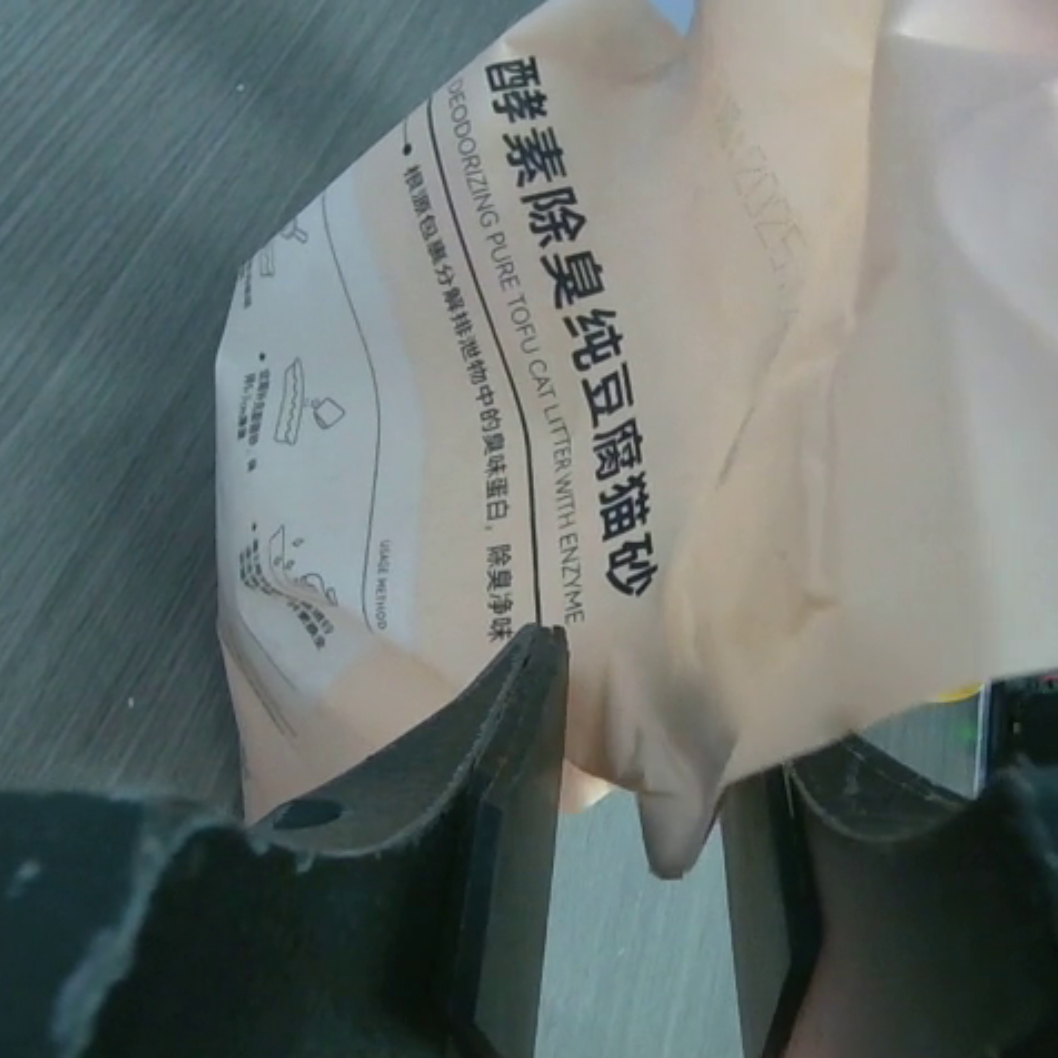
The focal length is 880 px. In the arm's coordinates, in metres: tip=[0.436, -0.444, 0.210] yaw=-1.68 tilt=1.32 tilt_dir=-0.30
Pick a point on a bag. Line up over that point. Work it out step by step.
Bag: pixel (843, 498)
Spot straight below the gripper: (635, 645)
Offset right in the picture ≈ -0.014 m (measured parallel to the ground, though from here the point appears right of the landing spot)
Offset up in the picture ≈ 0.001 m
Picture right, in the arm's axes = (cos(yaw), sin(yaw)) = (cos(-1.68), sin(-1.68)) = (-0.109, -0.994)
Picture up, in the arm's axes = (-sin(yaw), cos(yaw)) = (0.994, -0.109)
Move = offset right * picture right + offset up * picture up = -0.014 * (-0.109, -0.994) + 0.001 * (0.994, -0.109) = (0.003, 0.014) m
Goal = tip + move = (0.436, -0.444) + (0.003, 0.014) = (0.439, -0.430) m
Length of the move = sqrt(0.003^2 + 0.014^2) = 0.014 m
Lined up to begin with (within 0.02 m)? 0.014 < 0.02, so yes
